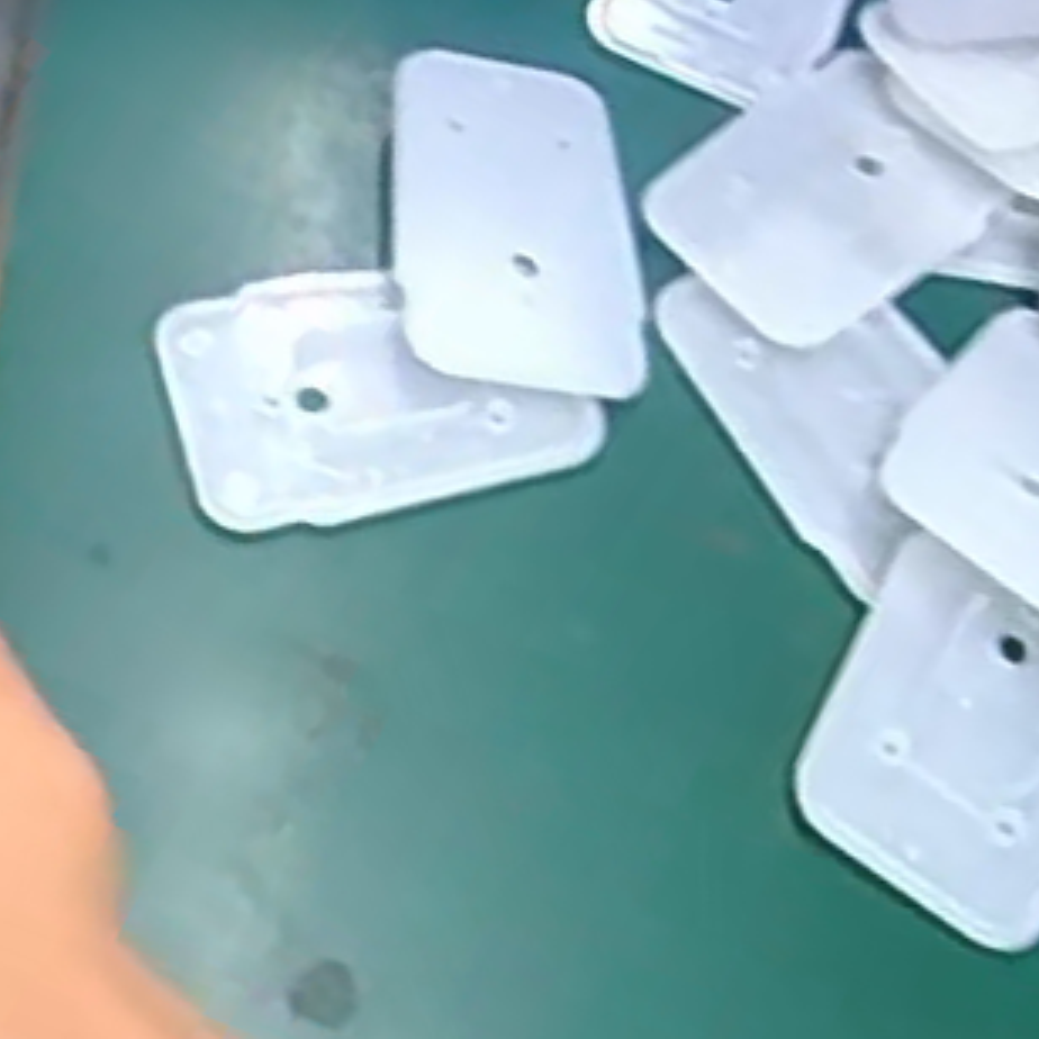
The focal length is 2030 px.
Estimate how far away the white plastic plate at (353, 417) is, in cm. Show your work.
Edges: (194, 502), (600, 403)
True size ≈ 7.0 cm
Apparent size = √((600 − 194)² + (502 − 403)²) = 418 px
Distance from the camera = focal length × true size ÷ apparent size = 2030 × 7.0 ÷ 418 = 34.0 cm
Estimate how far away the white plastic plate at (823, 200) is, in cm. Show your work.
Edges: (711, 290), (927, 133)
True size ≈ 4.9 cm
Apparent size = √((927 − 711)² + (290 − 133)²) = 267 px
Distance from the camera = focal length × true size ÷ apparent size = 2030 × 4.9 ÷ 267 = 37.3 cm
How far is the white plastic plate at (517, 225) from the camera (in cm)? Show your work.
Edges: (521, 64), (523, 389)
True size ≈ 5.7 cm
Apparent size = √((523 − 521)² + (389 − 64)²) = 325 px
Distance from the camera = focal length × true size ÷ apparent size = 2030 × 5.7 ÷ 325 = 35.6 cm
